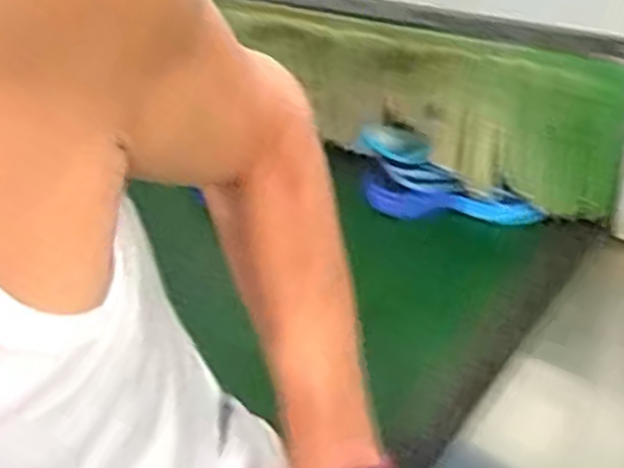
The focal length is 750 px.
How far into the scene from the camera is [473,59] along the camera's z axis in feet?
3.149

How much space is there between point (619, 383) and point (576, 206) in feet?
1.056

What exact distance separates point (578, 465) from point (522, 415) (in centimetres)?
11.2

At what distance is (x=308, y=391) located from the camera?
0.413 meters

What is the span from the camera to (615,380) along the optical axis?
3.686 feet

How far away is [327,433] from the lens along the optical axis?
16.43 inches

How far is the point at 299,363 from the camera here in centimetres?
41.4

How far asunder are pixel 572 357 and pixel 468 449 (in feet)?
0.868

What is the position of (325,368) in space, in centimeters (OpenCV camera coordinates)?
(0.8, 7.6, 42.4)

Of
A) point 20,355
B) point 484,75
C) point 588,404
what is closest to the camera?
point 20,355

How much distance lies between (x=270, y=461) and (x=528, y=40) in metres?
0.602

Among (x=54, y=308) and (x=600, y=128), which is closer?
(x=54, y=308)

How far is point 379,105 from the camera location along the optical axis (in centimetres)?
107.6

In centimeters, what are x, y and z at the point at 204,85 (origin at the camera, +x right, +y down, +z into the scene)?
(-4.5, -6.3, 32.1)

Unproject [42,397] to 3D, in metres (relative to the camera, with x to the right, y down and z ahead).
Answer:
(-0.089, 0.054, 0.252)

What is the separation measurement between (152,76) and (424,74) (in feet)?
2.631

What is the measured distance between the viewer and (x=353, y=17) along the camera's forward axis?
1.037 m

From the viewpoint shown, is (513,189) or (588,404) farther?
(588,404)

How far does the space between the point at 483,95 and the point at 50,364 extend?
82.7 cm

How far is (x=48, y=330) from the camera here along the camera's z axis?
0.785 ft

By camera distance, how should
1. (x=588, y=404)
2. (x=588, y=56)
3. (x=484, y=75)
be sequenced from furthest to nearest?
(x=588, y=404) → (x=484, y=75) → (x=588, y=56)

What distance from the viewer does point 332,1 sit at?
3.416 feet

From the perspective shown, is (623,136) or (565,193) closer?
(623,136)
